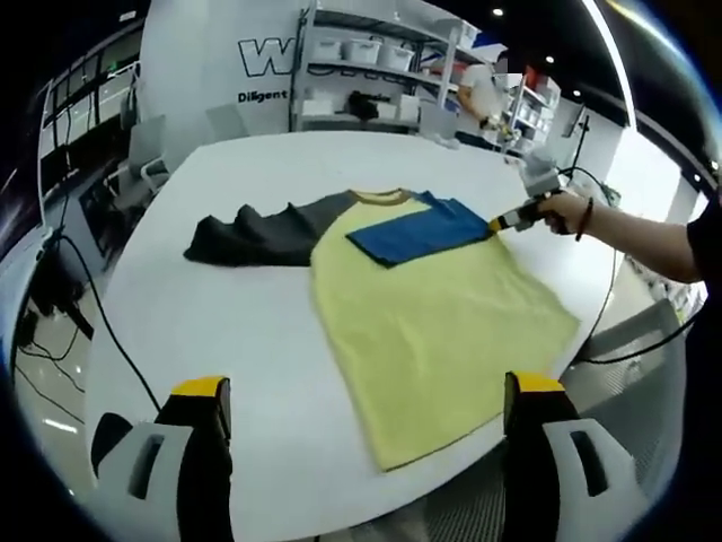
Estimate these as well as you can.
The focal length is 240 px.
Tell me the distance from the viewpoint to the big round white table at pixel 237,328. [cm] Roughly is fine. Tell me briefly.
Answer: Roughly 21 centimeters from the viewpoint.
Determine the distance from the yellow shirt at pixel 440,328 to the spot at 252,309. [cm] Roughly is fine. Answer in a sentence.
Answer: They're about 20 centimeters apart.
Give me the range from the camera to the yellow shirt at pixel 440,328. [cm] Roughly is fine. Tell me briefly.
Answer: Around 25 centimeters.
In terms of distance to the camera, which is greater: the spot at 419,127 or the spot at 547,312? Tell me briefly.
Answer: Farther: the spot at 419,127
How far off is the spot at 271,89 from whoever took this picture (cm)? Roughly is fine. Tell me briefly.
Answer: Approximately 183 centimeters.
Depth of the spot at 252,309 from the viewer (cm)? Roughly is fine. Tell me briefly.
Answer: 23 centimeters, roughly.
